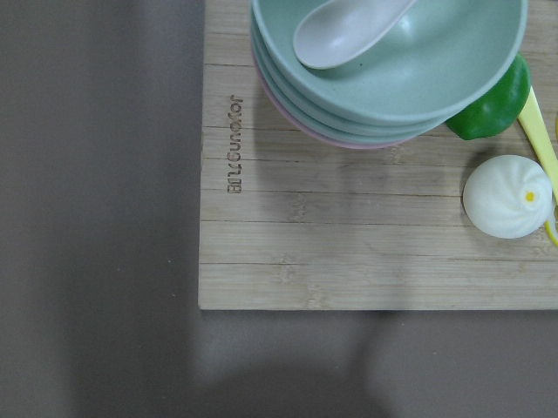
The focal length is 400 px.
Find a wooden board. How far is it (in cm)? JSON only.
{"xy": [349, 252], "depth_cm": 29.6}
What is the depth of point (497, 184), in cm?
27.4
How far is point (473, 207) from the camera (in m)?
0.29
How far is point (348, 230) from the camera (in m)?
0.29
